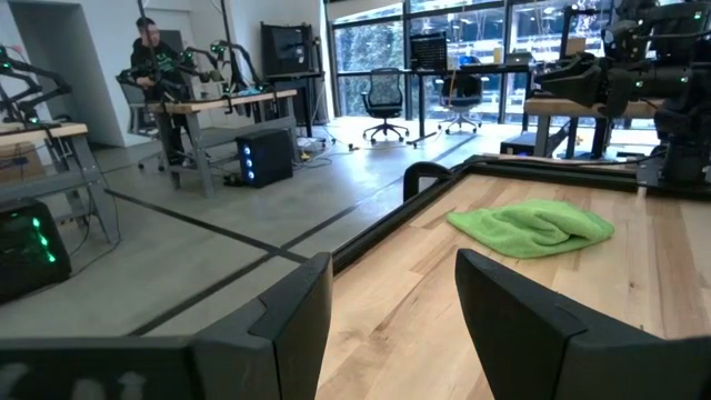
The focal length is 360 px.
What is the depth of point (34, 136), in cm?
208.2
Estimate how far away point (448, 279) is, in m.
0.429
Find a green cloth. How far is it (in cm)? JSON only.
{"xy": [537, 228], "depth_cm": 46.0}
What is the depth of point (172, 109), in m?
3.187
